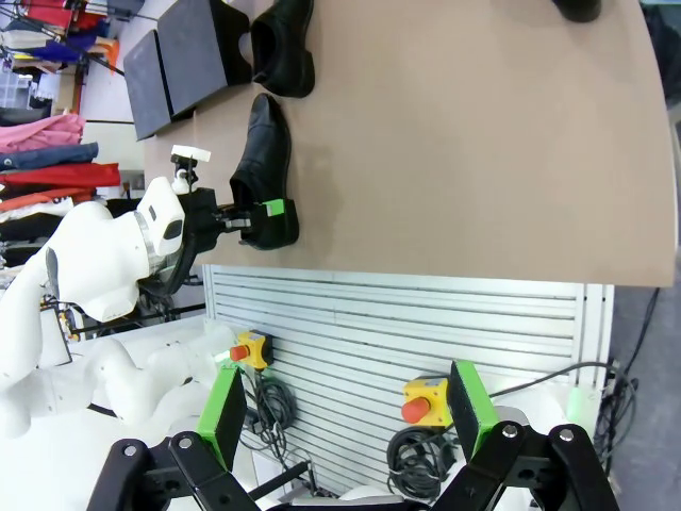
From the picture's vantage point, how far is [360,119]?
21.24 inches

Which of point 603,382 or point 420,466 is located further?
point 420,466

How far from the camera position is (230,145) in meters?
0.744

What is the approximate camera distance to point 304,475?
0.935 metres

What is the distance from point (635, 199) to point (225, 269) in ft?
3.214

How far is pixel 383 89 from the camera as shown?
1.667 feet

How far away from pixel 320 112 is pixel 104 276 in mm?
403

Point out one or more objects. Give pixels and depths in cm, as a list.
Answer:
- stand [176, 64]: 70.3 cm

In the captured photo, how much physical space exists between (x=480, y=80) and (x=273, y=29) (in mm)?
311

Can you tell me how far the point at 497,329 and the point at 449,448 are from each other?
0.249m

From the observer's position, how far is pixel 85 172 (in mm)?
1665

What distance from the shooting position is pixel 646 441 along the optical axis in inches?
39.44

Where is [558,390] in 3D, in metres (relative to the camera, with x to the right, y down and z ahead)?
(0.343, 0.200, 0.517)

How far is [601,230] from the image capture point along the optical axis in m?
0.356

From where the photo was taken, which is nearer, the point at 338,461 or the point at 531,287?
the point at 531,287

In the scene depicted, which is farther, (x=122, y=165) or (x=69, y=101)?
(x=69, y=101)

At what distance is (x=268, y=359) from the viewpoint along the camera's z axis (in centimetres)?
95.5

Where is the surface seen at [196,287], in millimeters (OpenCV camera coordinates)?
(-1116, 192, 2857)
